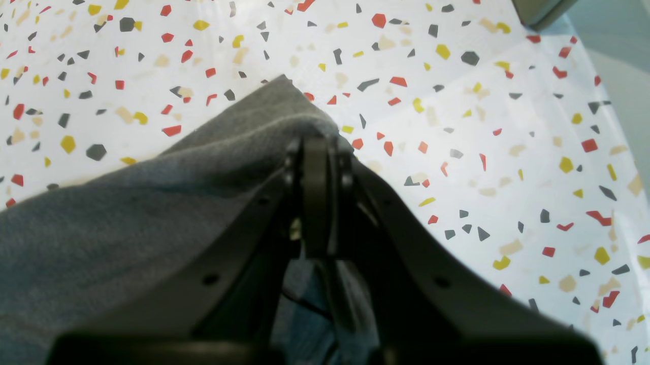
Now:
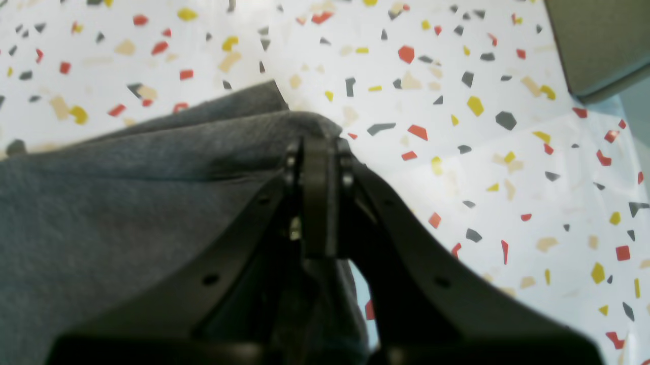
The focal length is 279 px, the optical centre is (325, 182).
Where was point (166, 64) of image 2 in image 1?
[194, 67]
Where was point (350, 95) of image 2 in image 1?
[339, 63]
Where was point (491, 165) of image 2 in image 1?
[463, 96]
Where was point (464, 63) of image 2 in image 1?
[428, 18]
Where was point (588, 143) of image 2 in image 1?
[544, 63]
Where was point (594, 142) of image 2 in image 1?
[549, 61]
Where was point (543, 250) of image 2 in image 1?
[515, 155]
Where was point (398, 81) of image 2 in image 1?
[375, 44]
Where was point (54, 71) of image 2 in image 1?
[111, 89]
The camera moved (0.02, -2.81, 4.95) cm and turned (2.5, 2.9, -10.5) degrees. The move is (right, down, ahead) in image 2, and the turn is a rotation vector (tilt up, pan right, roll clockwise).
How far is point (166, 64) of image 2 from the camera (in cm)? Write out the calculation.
Match in image 1: (194, 67)
Lens distortion: small
With the camera's turn undone = (194, 67) rotated by (-2.5, -2.9, 10.5) degrees = (202, 55)
Shift in x = 202 - 166 = 36 px
Pixels from centre = 202 - 325 = -123 px
Depth = (focal length * move right - pixels from centre * move ahead) / shift = (279 * 0.02 - (-123) * 4.95) / 36 = (5.58 - (-608.85)) / 36 = 614.43 / 36 = 17.1 cm
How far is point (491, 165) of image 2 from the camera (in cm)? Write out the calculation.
Match in image 1: (463, 96)
Lens distortion: small
With the camera's turn undone = (463, 96) rotated by (-2.5, -2.9, 10.5) degrees = (456, 135)
Shift in x = 456 - 491 = -35 px
Pixels from centre = 456 - 325 = 131 px
Depth = (focal length * move right - pixels from centre * move ahead) / shift = (279 * 0.02 - 131 * 4.95) / (-35) = (5.58 - 648.45) / (-35) = -642.87 / (-35) = 18.4 cm
